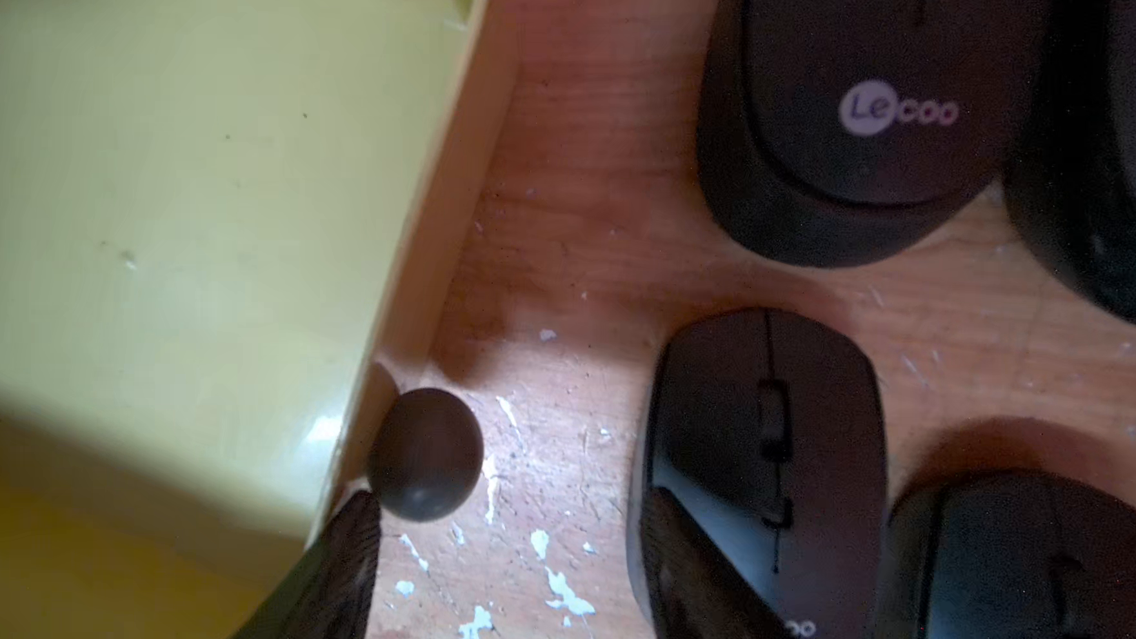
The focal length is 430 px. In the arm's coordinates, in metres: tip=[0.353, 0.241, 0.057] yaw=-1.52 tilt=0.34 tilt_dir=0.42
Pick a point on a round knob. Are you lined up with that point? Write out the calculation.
Round knob: pixel (426, 456)
Where the gripper would land: (534, 426)
Gap right in the image ≈ -0.019 m
Gap up in the image ≈ 0.013 m, ignoring height (the point only appears below the landing spot because of the viewpoint)
Image right, in the arm's axes = (cos(yaw), sin(yaw)) = (cos(-1.52), sin(-1.52)) = (0.051, -0.999)
Image up, in the arm's axes = (-sin(yaw), cos(yaw)) = (0.999, 0.051)
Move = gap right × image right + gap up × image up = -0.019 × (0.051, -0.999) + 0.013 × (0.999, 0.051) = (0.012, 0.020) m
Target = tip + move = (0.353, 0.241) + (0.012, 0.020) = (0.365, 0.261) m
Length of the move = √(0.012² + 0.020²) = 0.023 m
Lined up (within 0.02 m)? 0.023 ≥ 0.02, so no
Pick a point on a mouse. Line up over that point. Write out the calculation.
Mouse: pixel (771, 425)
Where the gripper would land: (534, 426)
Gap right in the image ≈ 0.059 m
Gap up in the image ≈ 0.014 m
Image right, in the arm's axes = (cos(yaw), sin(yaw)) = (cos(-1.52), sin(-1.52)) = (0.051, -0.999)
Image up, in the arm's axes = (-sin(yaw), cos(yaw)) = (0.999, 0.051)
Move = gap right × image right + gap up × image up = 0.059 × (0.051, -0.999) + 0.014 × (0.999, 0.051) = (0.017, -0.058) m
Target = tip + move = (0.353, 0.241) + (0.017, -0.058) = (0.370, 0.183) m
Length of the move = √(0.017² + (-0.058)²) = 0.060 m
Lined up to begin with (within 0.02 m)? 0.060 ≥ 0.02, so no
